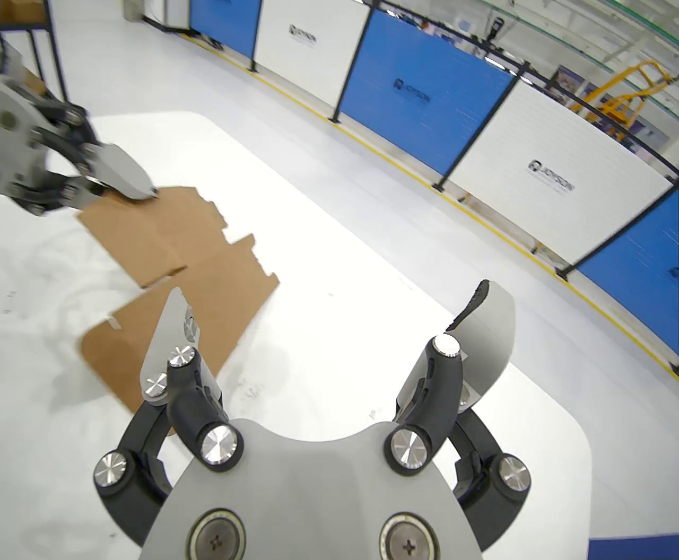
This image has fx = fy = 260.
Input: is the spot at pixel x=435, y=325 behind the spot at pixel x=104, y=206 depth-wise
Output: Yep.
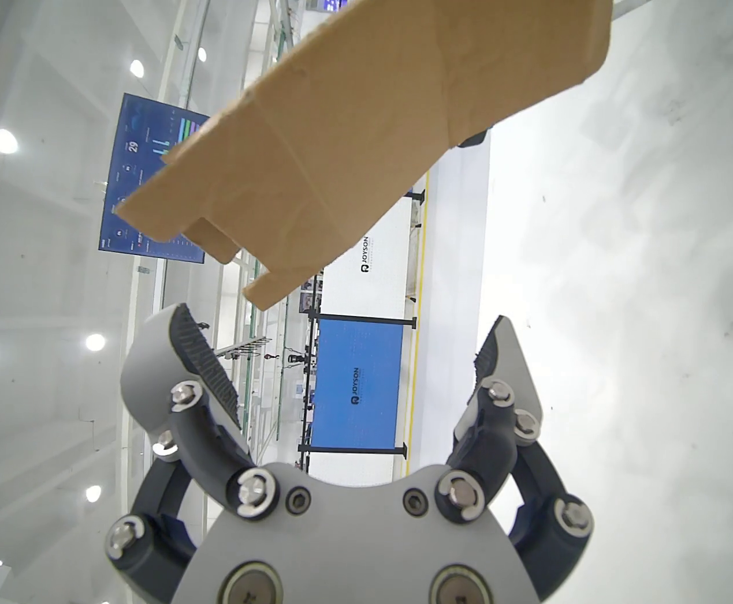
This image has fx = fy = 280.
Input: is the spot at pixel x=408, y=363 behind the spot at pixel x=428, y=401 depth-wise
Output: Yep.
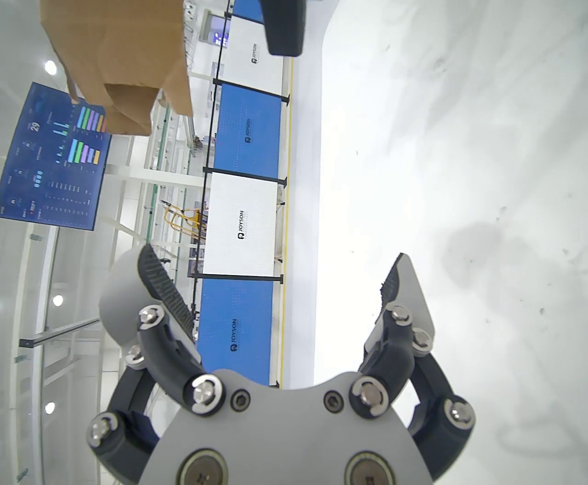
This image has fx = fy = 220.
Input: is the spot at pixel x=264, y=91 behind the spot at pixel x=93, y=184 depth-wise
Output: Yep.
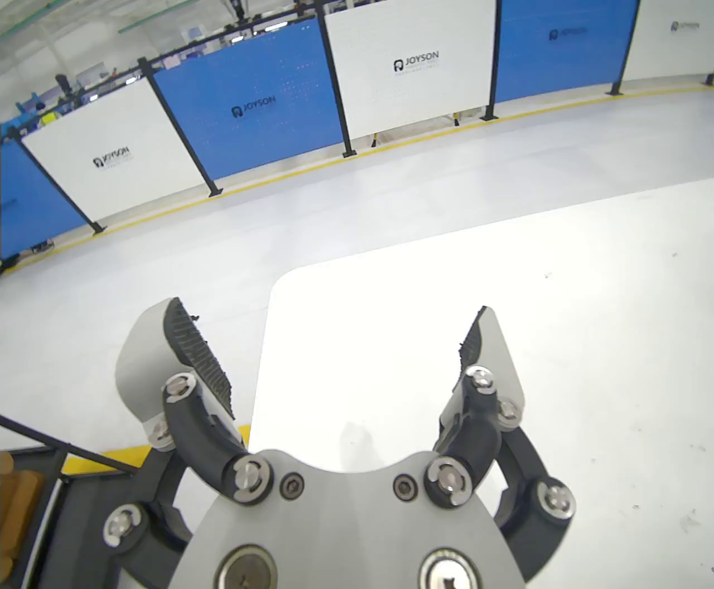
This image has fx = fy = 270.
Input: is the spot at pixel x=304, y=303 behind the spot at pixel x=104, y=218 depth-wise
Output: Nope.
